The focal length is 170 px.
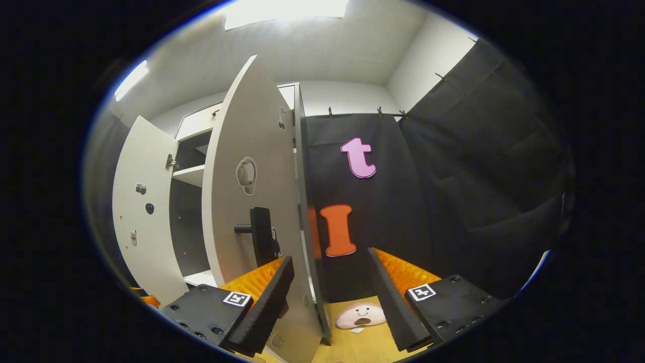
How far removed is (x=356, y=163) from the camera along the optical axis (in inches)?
34.78

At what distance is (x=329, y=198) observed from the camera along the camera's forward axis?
2.695 ft

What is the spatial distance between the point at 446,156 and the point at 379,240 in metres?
0.669

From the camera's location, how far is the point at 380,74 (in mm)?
1609

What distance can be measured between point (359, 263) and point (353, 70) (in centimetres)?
233.2

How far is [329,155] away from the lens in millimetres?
890

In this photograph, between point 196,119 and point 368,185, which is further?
point 368,185

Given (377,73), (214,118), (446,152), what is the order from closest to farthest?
1. (214,118)
2. (446,152)
3. (377,73)

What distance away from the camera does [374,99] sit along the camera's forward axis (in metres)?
1.664

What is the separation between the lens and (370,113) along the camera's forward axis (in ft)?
3.388

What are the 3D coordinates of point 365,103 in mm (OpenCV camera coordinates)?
(487, -1082, 1613)

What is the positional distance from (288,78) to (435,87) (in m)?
1.762

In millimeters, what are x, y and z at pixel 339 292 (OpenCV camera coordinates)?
(89, 654, 688)

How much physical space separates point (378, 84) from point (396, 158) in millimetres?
1771

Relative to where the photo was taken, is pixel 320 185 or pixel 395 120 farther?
pixel 395 120

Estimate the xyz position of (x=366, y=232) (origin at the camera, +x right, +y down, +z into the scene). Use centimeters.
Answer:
(22.1, 27.7, 77.9)

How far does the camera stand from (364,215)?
2.638ft

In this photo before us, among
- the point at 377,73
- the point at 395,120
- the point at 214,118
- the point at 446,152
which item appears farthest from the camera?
the point at 377,73

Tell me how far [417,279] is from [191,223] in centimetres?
76.2

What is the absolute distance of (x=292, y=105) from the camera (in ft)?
1.457

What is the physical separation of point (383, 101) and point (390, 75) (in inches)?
22.38

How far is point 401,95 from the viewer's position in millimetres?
1529
